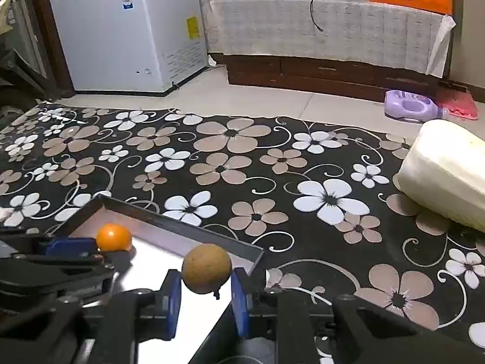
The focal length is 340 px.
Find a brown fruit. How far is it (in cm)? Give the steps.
Location: (207, 264)
Opposite edges: (206, 244), (206, 294)
Span in pixels = 294 - 244 = 50 px
True span: about 2.1 cm
Depth = focal length * true span / span in pixels = 340 * 2.1 / 50 = 14.3 cm
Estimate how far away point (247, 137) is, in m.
0.439
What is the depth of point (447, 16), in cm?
101.6
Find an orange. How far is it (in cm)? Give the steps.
Location: (114, 238)
Opposite edges: (113, 223), (113, 251)
Span in pixels = 251 - 223 = 28 px
True span: about 2.3 cm
Depth = focal length * true span / span in pixels = 340 * 2.3 / 28 = 27.9 cm
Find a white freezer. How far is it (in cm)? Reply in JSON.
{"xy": [126, 13], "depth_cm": 160.9}
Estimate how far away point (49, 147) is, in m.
0.518
